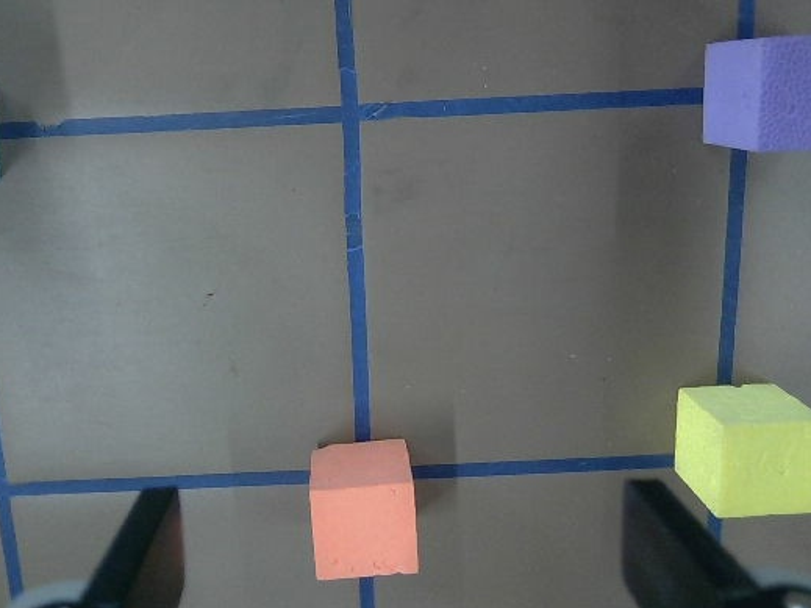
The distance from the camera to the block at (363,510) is 425 mm.
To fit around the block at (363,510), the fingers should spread 61 mm.
